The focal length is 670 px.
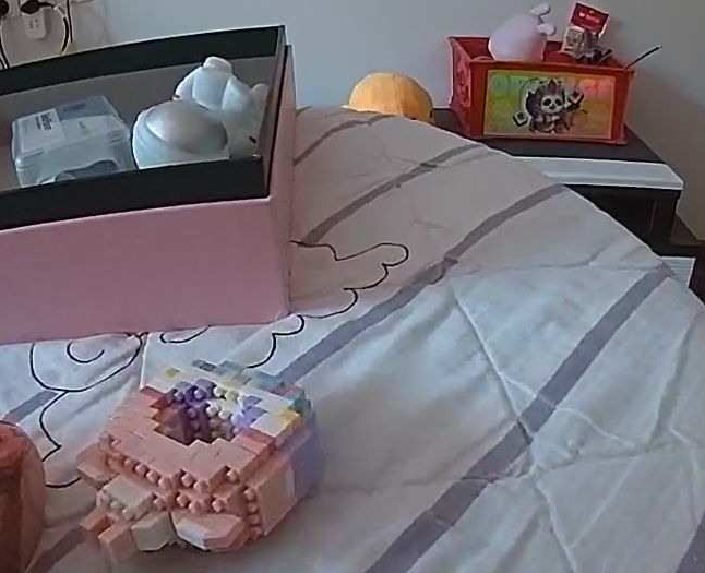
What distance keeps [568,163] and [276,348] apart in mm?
1067

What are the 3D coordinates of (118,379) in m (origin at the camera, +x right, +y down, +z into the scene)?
(-0.075, 0.028, 0.206)

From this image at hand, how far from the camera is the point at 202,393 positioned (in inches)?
6.58

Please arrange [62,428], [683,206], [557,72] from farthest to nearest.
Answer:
[683,206]
[557,72]
[62,428]

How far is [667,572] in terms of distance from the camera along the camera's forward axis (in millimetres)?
136

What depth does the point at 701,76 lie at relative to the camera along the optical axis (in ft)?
4.594

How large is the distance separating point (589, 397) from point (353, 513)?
8.0cm

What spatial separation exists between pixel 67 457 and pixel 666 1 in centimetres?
155.1

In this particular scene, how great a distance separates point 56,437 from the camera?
0.606ft

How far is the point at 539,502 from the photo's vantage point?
0.514 ft

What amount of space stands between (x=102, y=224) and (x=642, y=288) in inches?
7.59

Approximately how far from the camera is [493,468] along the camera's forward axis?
0.549 ft

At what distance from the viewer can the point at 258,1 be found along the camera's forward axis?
130.8 cm

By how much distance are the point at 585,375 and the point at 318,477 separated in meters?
0.088

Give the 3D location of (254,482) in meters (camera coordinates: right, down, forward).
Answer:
(-0.021, 0.043, 0.142)

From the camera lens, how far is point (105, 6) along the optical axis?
1.280 meters

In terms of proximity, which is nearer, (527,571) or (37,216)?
(527,571)

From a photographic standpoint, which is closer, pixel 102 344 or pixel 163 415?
pixel 163 415

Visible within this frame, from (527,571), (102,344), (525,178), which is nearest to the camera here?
(527,571)

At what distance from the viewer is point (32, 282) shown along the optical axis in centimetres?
21.5

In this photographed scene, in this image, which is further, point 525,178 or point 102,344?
point 525,178

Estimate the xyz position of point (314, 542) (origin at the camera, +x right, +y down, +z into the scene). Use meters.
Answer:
(-0.009, 0.060, 0.150)

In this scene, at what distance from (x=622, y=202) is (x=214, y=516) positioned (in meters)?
1.180
